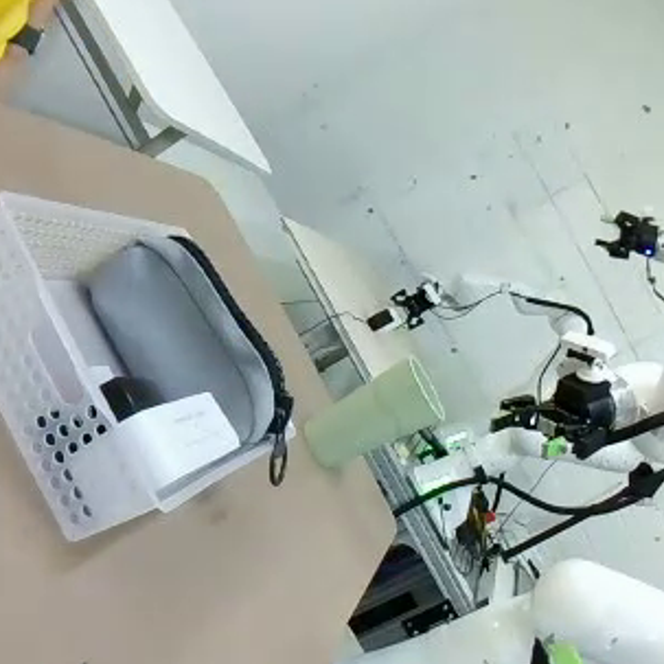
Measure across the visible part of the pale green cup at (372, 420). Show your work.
True size ≈ 7.2 cm
Endpoints: (357, 391), (384, 444)
Apparent size = √((384 - 357)² + (444 - 391)²) = 59 px
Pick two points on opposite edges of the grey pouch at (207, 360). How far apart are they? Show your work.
True size ≈ 8.8 cm
Endpoints: (161, 393), (252, 329)
Apparent size = √((252 - 161)² + (393 - 329)²) = 111 px
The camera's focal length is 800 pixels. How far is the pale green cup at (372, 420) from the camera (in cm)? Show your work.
Distance from the camera = focal length × true size / apparent size = 800 × 7.2 / 59 = 97.6 cm
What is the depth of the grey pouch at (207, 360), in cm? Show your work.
Distance from the camera = focal length × true size / apparent size = 800 × 8.8 / 111 = 63.4 cm
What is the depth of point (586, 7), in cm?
294.0
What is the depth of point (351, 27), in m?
3.111
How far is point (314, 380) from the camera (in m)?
1.126
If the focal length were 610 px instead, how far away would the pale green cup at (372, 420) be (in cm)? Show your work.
Distance from the camera = focal length × true size / apparent size = 610 × 7.2 / 59 = 74.4 cm
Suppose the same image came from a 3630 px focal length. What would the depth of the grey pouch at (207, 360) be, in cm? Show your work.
Distance from the camera = focal length × true size / apparent size = 3630 × 8.8 / 111 = 287.8 cm
